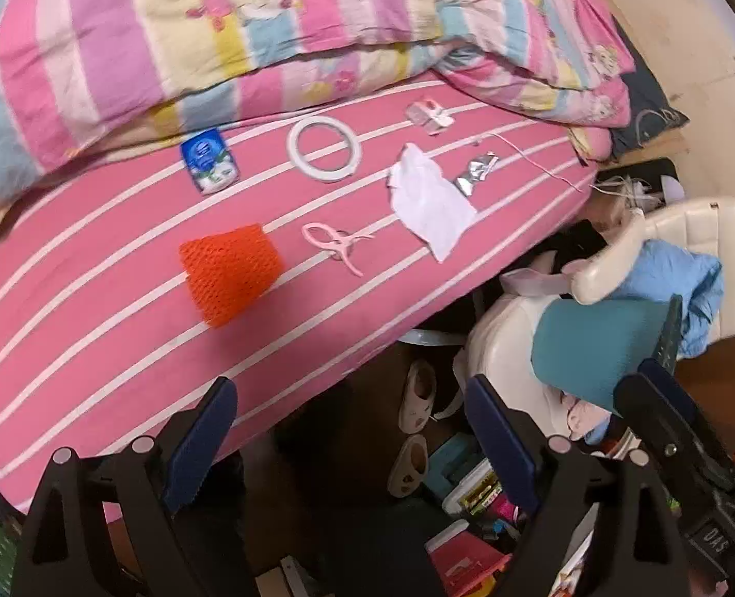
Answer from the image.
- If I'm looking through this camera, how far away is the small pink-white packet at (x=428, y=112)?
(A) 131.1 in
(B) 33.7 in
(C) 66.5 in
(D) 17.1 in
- (D) 17.1 in
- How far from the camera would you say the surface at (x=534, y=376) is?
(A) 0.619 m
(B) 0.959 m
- (A) 0.619 m
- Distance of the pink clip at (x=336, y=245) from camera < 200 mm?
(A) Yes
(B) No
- (B) No
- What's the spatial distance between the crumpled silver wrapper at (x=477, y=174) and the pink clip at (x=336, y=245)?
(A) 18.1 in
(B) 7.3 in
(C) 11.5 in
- (C) 11.5 in
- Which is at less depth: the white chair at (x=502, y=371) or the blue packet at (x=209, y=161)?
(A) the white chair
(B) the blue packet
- (B) the blue packet
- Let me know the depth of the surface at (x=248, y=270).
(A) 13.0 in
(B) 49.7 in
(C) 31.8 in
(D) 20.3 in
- (A) 13.0 in
